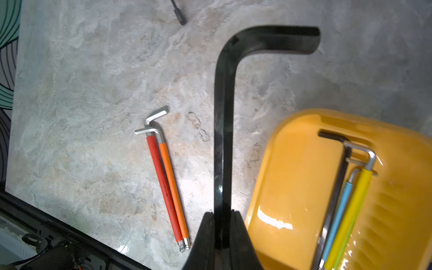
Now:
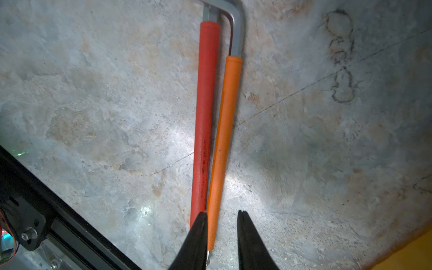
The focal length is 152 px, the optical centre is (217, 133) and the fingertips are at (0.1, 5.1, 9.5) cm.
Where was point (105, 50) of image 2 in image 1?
[117, 160]
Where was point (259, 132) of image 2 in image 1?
[184, 167]
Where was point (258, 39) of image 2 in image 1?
[169, 132]
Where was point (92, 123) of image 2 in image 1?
[118, 196]
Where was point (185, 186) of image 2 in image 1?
[165, 208]
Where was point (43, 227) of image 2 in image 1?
[105, 269]
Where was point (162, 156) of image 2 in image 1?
[151, 197]
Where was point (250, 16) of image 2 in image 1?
[163, 126]
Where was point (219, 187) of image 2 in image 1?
[177, 199]
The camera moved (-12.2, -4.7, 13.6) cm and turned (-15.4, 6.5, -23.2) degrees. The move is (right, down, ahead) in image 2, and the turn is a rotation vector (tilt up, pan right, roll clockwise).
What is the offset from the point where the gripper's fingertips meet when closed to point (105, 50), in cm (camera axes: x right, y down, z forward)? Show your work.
Match in image 1: (117, 160)
Lens distortion: small, but non-square pixels can throw off triangulation
Depth by eye ≈ 12.9 cm
Right of the camera ≈ -9.5 cm
Down from the camera ≈ -6.6 cm
Offset = (right, down, depth) − fingertips = (-9.5, -6.6, 12.9) − (0.1, 5.1, 9.5) = (-9.6, -11.7, 3.4) cm
Is that point where the fingertips would close? no
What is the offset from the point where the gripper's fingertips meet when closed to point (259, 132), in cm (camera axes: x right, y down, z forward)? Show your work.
Match in image 1: (184, 167)
Lens distortion: small
Corrected for the turn = (184, 167) rotated by (15.4, -6.5, 23.2) degrees = (163, 108)
Parallax in x = 163 − 259 = -96 px
Pixels from centre = 163 − 217 = -54 px
Depth = (focal length × move right − pixels from centre × move ahead) ÷ parallax = (152 × (-12.2) − (-54) × 13.6) ÷ (-96) = (-1854.4 − (-734.4)) ÷ (-96) = -1120 ÷ (-96) = 11.7 cm
Right of the camera = (x − centre x) × depth ÷ focal length = (259 − 217) × 11.7 ÷ 152 = 3.2 cm
Down from the camera = (y − centre y) × depth ÷ focal length = (132 − 133) × 11.7 ÷ 152 = -0.1 cm
Offset = (right, down, depth) − fingertips = (3.2, -0.1, 11.7) − (0.1, 5.1, 9.5) = (3.1, -5.2, 2.2) cm
Is that point where the fingertips would close? no
